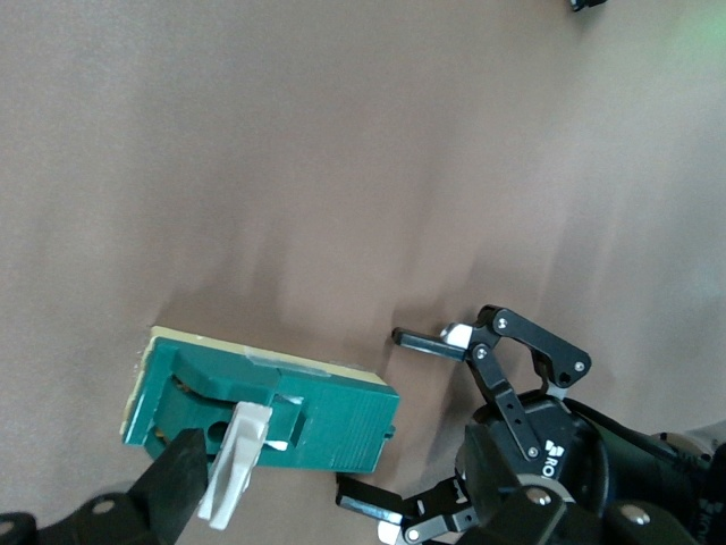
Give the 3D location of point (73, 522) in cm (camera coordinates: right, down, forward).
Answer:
(-6.6, 5.6, 9.8)

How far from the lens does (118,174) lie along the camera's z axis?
176 millimetres

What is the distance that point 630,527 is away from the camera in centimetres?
9.1

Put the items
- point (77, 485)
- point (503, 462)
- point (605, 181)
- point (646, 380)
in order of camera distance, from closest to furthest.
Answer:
point (503, 462)
point (77, 485)
point (605, 181)
point (646, 380)

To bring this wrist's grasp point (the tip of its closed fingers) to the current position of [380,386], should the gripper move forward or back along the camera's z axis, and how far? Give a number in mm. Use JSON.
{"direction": "forward", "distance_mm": 62}

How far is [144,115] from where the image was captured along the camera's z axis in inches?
6.95

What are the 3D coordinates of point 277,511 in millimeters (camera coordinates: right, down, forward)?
(-48, 128, 236)

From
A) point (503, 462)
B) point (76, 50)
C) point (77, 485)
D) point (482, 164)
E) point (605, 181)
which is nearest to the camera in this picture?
point (503, 462)

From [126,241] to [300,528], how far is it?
18.0cm

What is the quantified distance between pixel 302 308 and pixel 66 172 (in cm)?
11.5

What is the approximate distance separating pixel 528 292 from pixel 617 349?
0.115 m

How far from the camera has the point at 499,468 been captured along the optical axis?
0.118 m

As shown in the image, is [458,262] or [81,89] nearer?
[81,89]

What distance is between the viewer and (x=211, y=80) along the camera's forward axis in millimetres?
185

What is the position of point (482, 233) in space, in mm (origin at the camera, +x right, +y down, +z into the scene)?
(70, -25, 263)

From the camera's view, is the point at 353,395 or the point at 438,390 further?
the point at 438,390

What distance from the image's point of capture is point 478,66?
0.790 feet

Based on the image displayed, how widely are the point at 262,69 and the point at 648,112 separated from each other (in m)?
0.273

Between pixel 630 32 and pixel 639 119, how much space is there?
5.7cm

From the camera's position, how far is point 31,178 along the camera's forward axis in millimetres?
164

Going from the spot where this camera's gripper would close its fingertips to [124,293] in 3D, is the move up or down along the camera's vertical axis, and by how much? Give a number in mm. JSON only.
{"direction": "up", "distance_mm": 52}

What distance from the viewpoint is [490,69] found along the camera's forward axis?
245mm

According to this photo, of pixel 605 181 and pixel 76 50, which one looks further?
pixel 605 181

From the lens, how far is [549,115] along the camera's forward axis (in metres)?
0.269

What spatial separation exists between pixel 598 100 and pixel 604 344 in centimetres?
17.7

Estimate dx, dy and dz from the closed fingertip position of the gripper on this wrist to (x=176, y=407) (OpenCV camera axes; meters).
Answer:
(-0.062, -0.009, 0.004)

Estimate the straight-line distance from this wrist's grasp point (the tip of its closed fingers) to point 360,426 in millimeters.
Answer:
52
